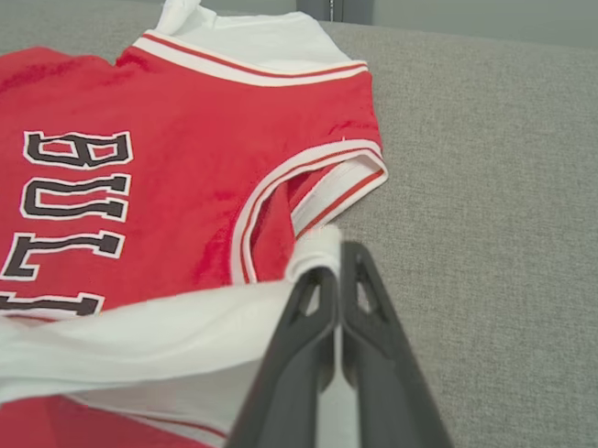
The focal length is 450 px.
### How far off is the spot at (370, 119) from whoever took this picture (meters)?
0.271 m, roughly.

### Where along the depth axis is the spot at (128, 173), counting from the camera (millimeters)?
The spot at (128, 173) sits about 251 mm away.

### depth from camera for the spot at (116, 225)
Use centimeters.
Estimated at 23.6 cm.

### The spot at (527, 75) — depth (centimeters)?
The depth is 31.2 cm.

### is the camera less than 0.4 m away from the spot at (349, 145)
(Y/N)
Y

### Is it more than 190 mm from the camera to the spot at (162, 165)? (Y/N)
Y

